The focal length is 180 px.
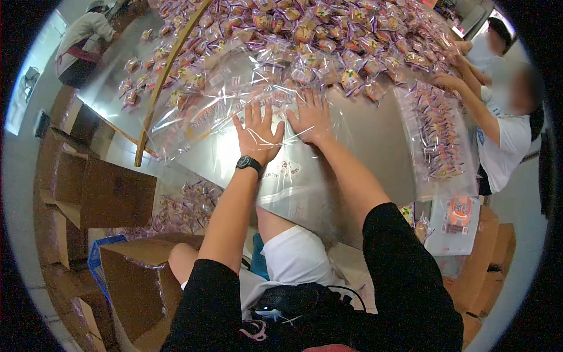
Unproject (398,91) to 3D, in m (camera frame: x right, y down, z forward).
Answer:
(0.426, -0.294, 0.484)

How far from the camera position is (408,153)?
43.1 centimetres

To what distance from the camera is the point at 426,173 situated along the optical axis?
42.4 cm

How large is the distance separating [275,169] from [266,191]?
5.8 cm

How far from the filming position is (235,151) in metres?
0.43

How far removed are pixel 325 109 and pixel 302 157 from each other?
0.15 meters

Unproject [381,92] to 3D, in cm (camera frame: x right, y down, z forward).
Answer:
(31.5, -25.0, 44.3)

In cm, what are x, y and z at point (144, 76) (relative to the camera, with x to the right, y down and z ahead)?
(-48.6, -35.6, 44.9)

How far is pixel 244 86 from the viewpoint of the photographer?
450 millimetres

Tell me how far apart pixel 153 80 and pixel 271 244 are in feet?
2.11

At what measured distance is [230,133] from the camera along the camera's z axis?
1.438 feet

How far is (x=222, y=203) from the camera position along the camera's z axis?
309 millimetres

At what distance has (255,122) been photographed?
0.44 m

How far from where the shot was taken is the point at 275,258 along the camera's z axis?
441 mm

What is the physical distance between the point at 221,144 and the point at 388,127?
47.1cm

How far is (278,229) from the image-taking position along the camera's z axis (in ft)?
1.44
